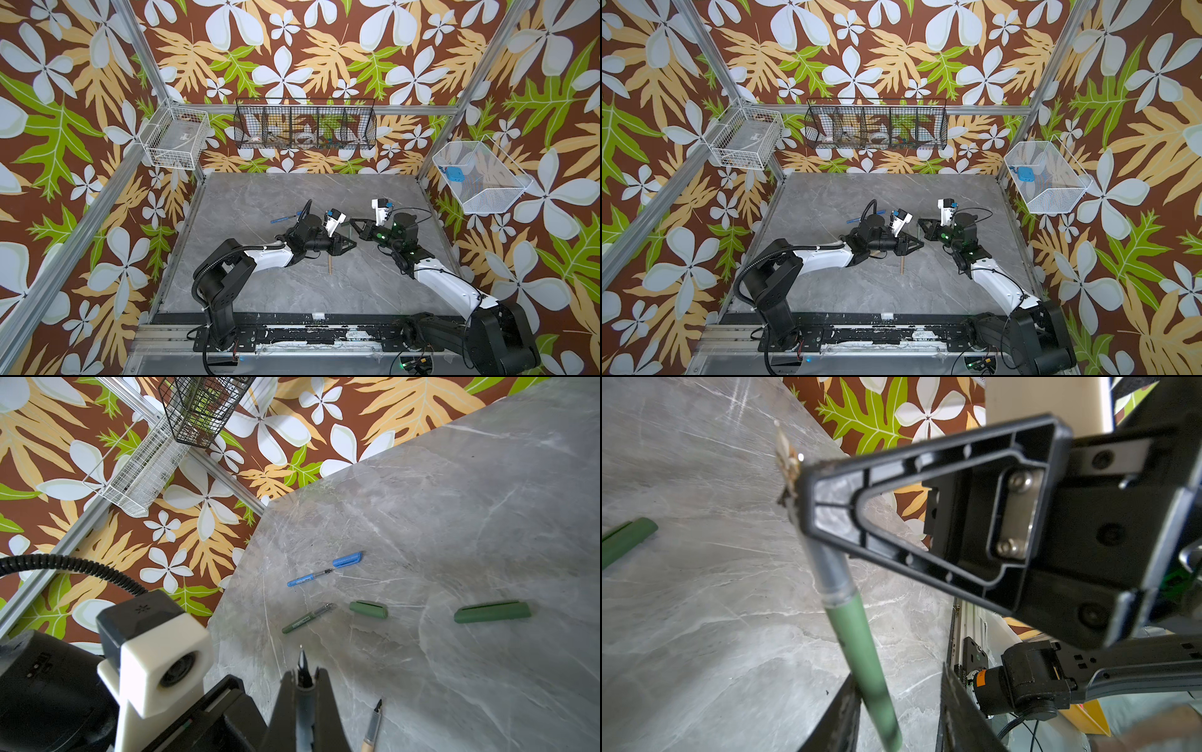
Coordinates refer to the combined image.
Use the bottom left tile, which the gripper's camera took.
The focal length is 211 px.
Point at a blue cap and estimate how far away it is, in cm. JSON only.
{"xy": [347, 560], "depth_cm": 38.1}
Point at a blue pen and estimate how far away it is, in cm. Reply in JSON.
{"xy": [308, 578], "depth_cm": 43.6}
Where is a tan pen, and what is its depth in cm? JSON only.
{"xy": [372, 728], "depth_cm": 23.8}
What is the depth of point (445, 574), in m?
0.26
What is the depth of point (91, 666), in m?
0.15
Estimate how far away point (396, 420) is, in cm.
41.8
